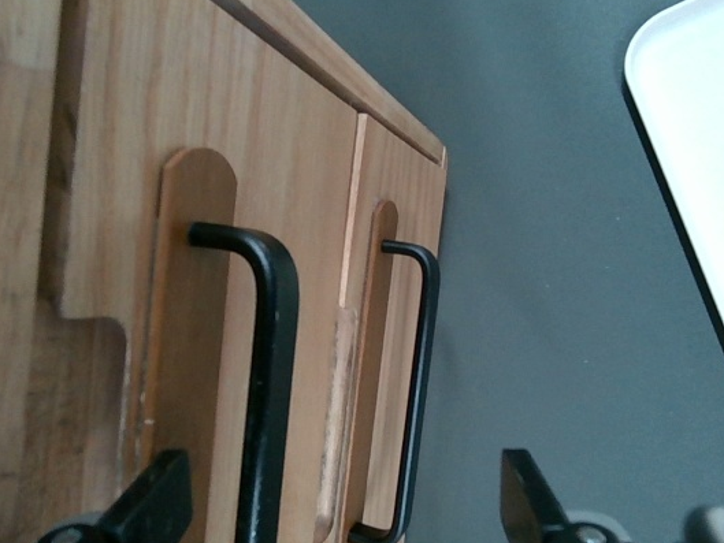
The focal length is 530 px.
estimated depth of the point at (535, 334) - 15 in
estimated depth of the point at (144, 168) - 5 in
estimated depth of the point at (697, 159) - 13 in
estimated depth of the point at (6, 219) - 4 in
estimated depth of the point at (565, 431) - 15 in
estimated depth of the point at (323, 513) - 10 in
